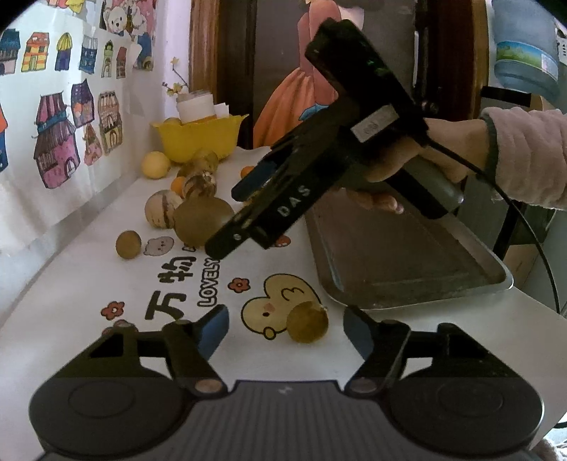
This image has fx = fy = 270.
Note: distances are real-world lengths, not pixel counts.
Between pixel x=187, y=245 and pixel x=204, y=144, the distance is 31 cm.
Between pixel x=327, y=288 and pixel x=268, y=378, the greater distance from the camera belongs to pixel x=327, y=288.
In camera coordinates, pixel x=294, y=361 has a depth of 15 cm.
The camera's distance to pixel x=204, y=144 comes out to 49 cm.
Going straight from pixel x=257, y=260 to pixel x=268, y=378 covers 12 cm.
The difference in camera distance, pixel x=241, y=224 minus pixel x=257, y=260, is -7 cm.
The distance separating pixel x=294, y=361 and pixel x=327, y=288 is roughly 6 cm.
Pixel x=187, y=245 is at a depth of 26 cm.
